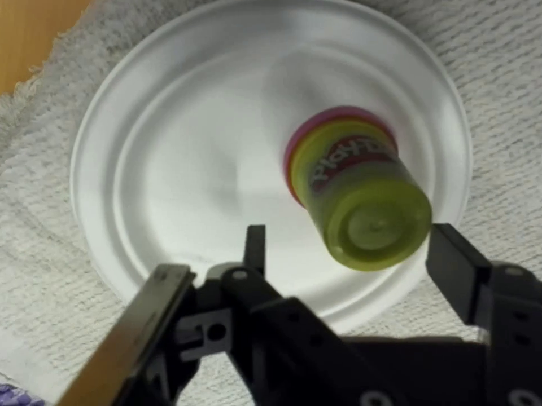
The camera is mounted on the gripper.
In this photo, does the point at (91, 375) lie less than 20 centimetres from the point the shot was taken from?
Yep

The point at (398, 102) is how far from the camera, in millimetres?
170 millimetres

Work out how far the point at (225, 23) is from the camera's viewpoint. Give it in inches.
5.7 inches

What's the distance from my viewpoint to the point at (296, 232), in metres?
0.201 metres

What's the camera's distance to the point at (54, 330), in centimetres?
20.9 centimetres

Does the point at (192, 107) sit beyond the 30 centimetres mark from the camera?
Nope

